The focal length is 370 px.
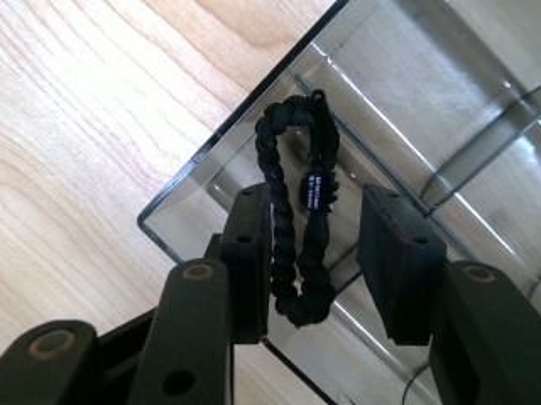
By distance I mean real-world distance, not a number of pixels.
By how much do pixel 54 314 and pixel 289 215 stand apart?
12.5 cm

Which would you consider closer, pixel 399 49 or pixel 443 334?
pixel 443 334

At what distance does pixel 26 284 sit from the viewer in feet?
0.55

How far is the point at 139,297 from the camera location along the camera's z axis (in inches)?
6.40

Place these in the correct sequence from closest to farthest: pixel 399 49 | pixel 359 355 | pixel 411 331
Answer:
pixel 411 331 < pixel 399 49 < pixel 359 355

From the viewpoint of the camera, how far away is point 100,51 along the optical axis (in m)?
0.14

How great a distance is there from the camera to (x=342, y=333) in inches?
6.07

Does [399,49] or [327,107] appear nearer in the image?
[327,107]

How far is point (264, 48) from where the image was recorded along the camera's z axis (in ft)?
0.44

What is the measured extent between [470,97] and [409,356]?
10.7cm

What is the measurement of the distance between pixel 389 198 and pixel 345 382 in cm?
10.3

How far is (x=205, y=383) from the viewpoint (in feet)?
0.15

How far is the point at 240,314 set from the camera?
7.8 cm

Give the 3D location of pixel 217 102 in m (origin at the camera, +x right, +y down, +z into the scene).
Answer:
(-0.020, -0.038, 0.141)

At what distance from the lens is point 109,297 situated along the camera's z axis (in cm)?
16.5

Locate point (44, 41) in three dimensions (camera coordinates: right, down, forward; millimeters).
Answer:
(-87, -63, 145)

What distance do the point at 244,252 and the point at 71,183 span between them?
114 millimetres
